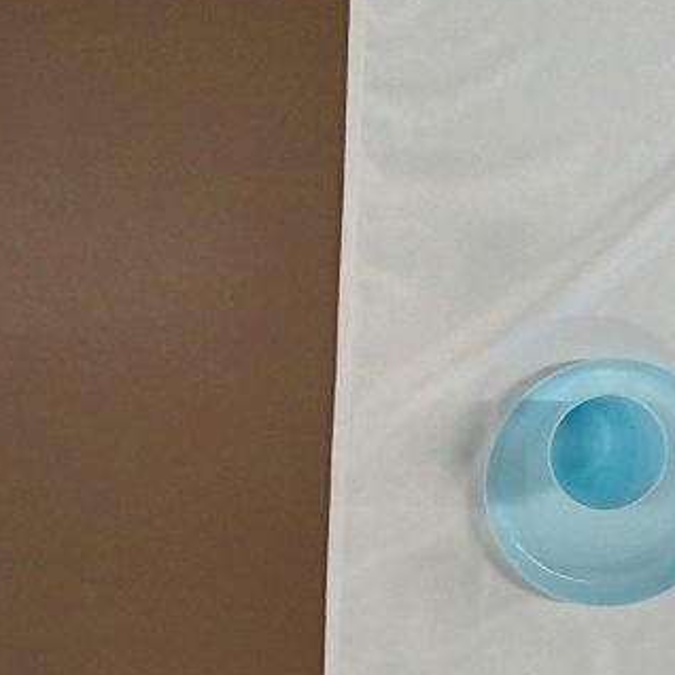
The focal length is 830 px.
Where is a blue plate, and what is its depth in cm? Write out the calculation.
Position in the image: (612, 468)
Opposite edges: (611, 359), (611, 603)
Size in pixels = 603 - 359 = 244 px
Real size ~ 18.4 cm
Depth = focal length * real size / size in pixels = 830 * 18.4 / 244 = 62.6 cm
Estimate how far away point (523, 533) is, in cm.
61.9
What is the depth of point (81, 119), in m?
0.586
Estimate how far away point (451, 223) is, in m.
0.595
